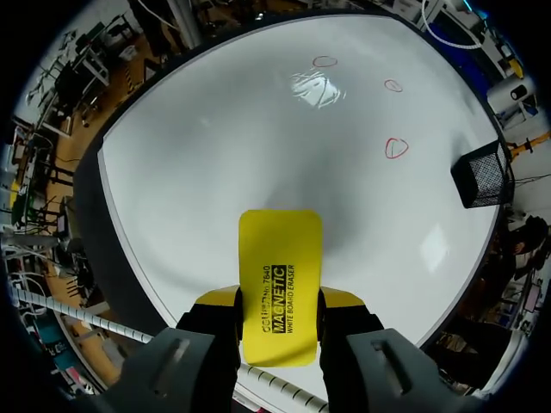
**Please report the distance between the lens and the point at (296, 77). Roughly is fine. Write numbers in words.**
Nineteen centimetres

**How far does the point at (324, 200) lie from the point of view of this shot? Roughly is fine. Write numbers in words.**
Seventeen centimetres

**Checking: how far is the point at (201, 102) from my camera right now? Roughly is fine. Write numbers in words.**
Nineteen centimetres

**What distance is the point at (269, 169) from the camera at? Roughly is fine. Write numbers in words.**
Eighteen centimetres

